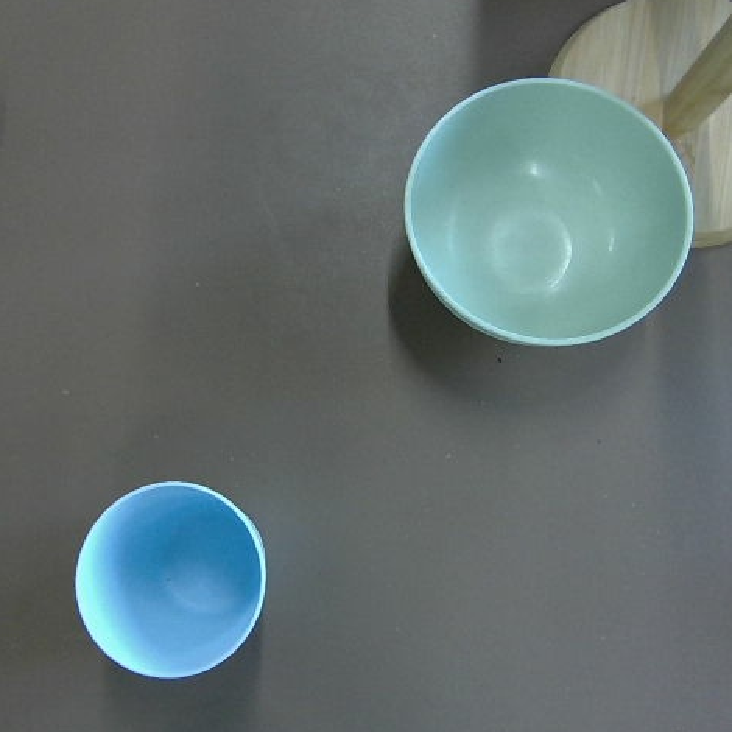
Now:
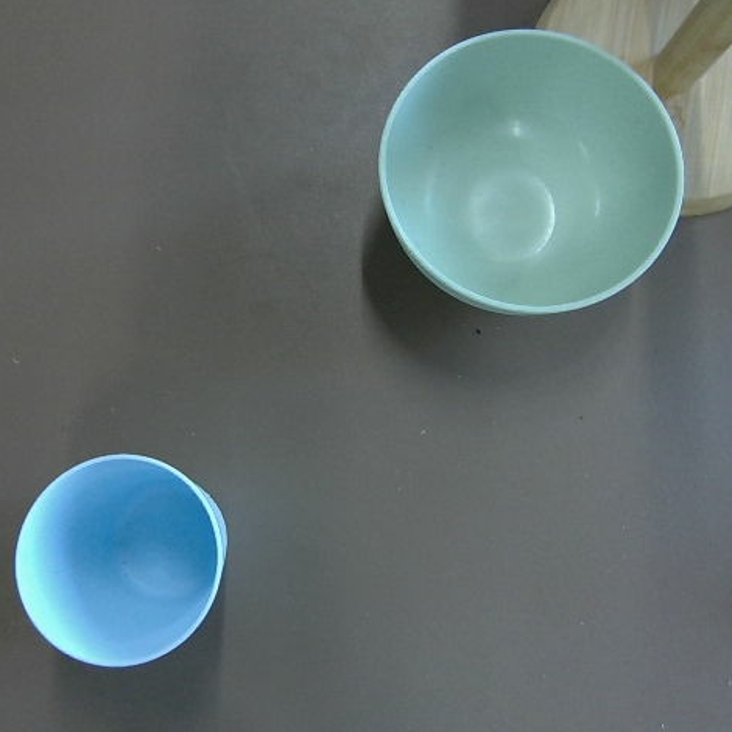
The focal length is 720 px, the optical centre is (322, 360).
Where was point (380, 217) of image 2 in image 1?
[405, 253]
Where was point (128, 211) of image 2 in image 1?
[168, 249]
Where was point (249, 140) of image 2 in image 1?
[281, 182]
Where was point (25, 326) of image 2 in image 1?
[74, 358]
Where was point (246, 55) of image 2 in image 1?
[277, 101]
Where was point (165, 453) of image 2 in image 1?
[208, 479]
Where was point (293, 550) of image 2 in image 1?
[327, 568]
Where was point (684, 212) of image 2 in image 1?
[695, 245]
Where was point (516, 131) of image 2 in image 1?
[533, 171]
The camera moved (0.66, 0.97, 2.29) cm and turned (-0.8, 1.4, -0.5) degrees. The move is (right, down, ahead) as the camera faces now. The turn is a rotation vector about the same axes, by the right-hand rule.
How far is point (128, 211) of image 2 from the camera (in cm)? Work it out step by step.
Same point in image 1: (168, 249)
Lens distortion: small
Without the rotation = (168, 249) rotated by (0.8, -1.4, 0.5) degrees = (150, 237)
Parallax in y = 237 - 211 = 26 px
Pixels from centre = 237 - 360 = -123 px
Depth = (focal length * move down - pixels from centre * move ahead) / parallax = (720 * 0.97 - (-123) * 2.29) / 26 = (698.4 - (-281.67)) / 26 = 980.07 / 26 = 37.7 cm
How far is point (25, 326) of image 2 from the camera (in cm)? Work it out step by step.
Same point in image 1: (74, 358)
Lens distortion: small
Without the rotation = (74, 358) rotated by (0.8, -1.4, 0.5) degrees = (54, 346)
Parallax in x = 54 - 25 = 29 px
Pixels from centre = 54 - 322 = -268 px
Depth = (focal length * move right - pixels from centre * move ahead) / parallax = (720 * 0.66 - (-268) * 2.29) / 29 = (475.2 - (-613.72)) / 29 = 1088.92 / 29 = 37.5 cm
